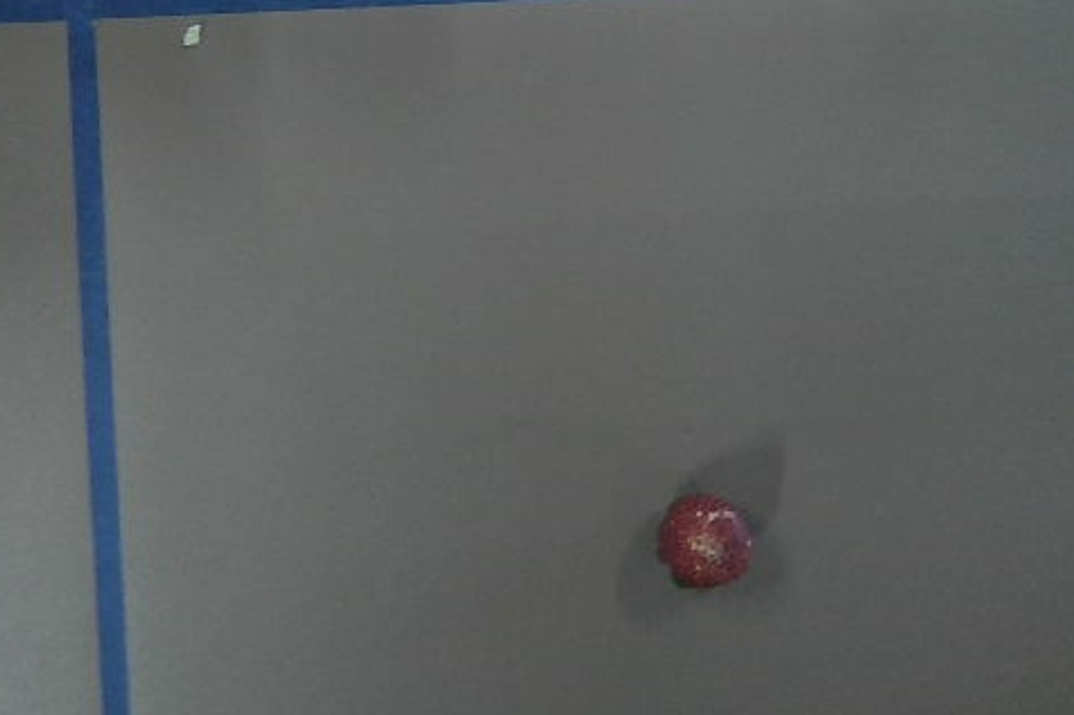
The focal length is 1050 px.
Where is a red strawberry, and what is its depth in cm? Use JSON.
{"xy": [702, 550], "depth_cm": 33.9}
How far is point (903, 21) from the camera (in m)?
0.365
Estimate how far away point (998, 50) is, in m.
0.365
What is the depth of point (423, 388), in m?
0.368
